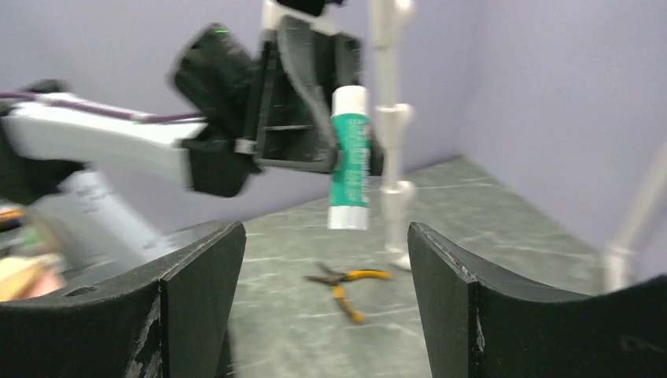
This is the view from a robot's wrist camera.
- The point at 499,44: less than 200 centimetres from camera? (Y/N)
= Y.
- what is distance of the point at 164,142 to the camera
Measure in centimeters. Leave out the unit.
= 32.8
- How far back from the lens is the point at 291,325? Measure in centimeters. Leave out the unit.
= 59.5
- depth from camera for the point at 418,323
Measure in centimeters. Leave out the unit.
= 57.7
- How much distance separates the camera from the point at 200,140? Measure in centimeters. Leave out the unit.
= 32.3
- I need the depth offset of the point at 51,242 relative to the point at 595,313, please. Measure in centimeters. Leave out the unit.
= 65.2
